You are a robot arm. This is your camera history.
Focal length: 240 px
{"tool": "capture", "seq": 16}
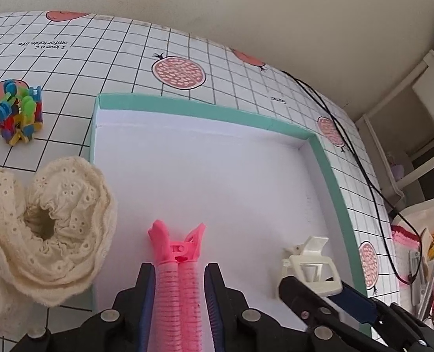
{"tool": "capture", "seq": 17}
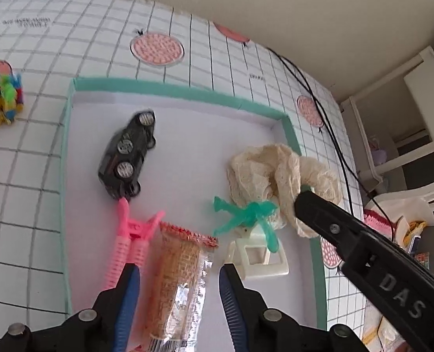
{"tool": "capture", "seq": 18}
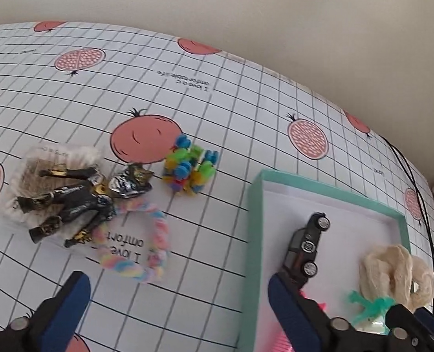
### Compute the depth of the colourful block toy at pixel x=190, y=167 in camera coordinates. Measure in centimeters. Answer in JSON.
{"value_cm": 17.3}

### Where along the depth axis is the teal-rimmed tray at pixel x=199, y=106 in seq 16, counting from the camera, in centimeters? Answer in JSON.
{"value_cm": 20.0}

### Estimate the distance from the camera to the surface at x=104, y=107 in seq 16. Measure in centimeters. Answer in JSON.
{"value_cm": 16.4}

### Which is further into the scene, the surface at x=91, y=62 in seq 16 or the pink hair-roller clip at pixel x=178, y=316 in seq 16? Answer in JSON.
{"value": "surface at x=91, y=62 in seq 16"}

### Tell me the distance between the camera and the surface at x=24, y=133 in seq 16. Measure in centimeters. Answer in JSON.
{"value_cm": 12.9}

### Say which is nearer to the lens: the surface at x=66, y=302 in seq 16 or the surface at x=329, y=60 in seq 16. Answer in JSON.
{"value": "surface at x=66, y=302 in seq 16"}

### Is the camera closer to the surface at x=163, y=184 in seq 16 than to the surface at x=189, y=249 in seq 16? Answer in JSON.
{"value": false}

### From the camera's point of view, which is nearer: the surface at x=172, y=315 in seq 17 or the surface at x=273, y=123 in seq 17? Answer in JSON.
{"value": "surface at x=172, y=315 in seq 17"}

